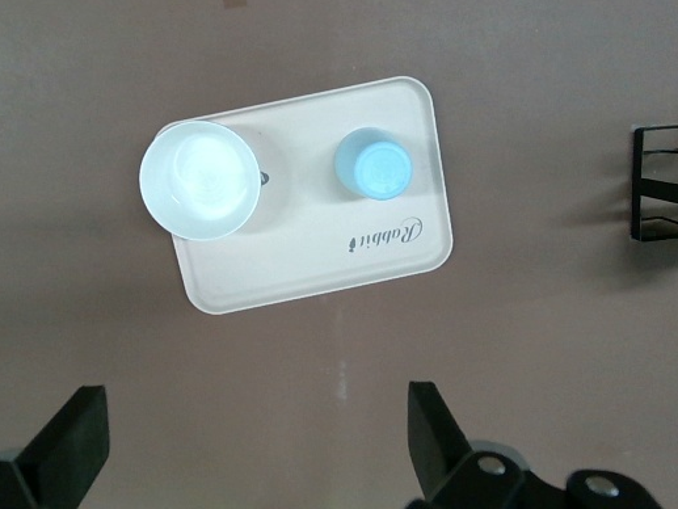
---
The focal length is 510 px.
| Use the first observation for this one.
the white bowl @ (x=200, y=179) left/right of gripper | left |
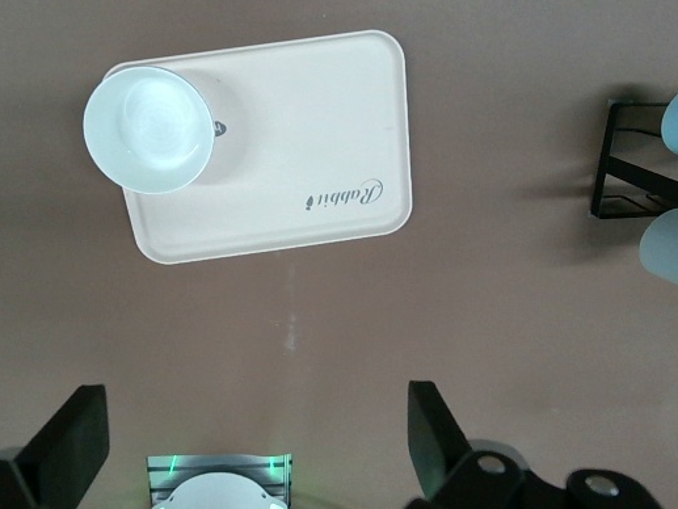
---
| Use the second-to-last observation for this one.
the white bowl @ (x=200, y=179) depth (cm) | 54.1 |
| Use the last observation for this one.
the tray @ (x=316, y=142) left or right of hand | right |
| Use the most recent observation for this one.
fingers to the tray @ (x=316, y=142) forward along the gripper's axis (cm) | 38.5 |
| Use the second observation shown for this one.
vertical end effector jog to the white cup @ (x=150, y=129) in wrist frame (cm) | up: 10.2 |
